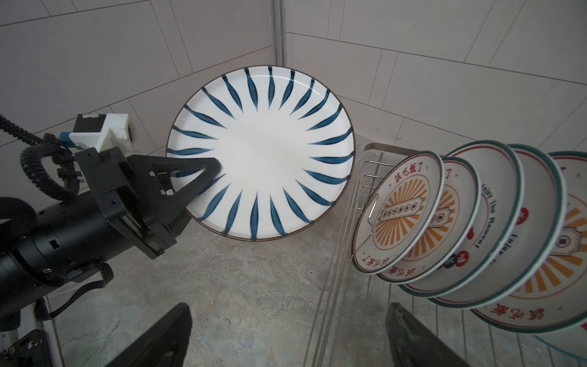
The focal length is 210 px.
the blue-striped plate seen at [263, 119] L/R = left
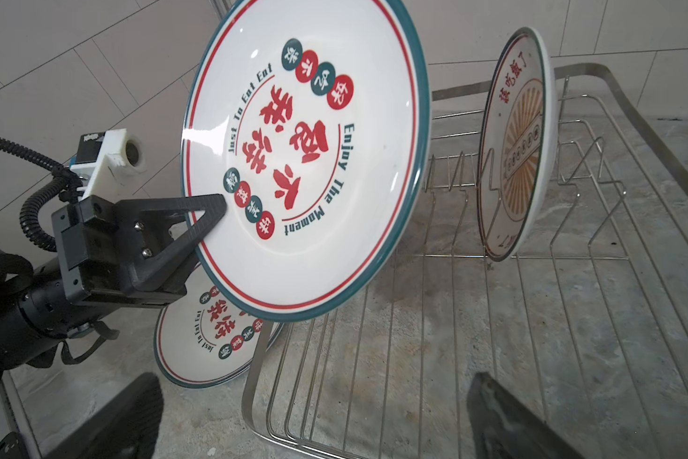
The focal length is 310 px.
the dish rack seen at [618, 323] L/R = right
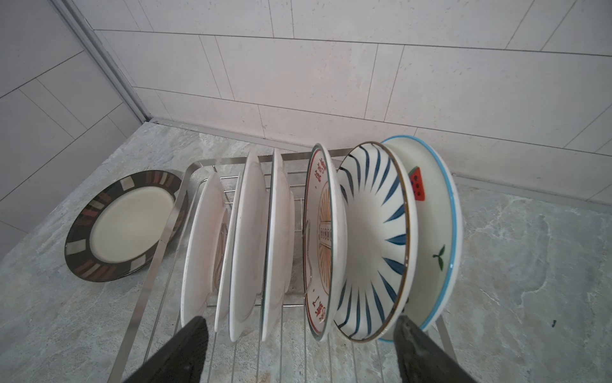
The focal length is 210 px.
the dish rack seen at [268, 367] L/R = left
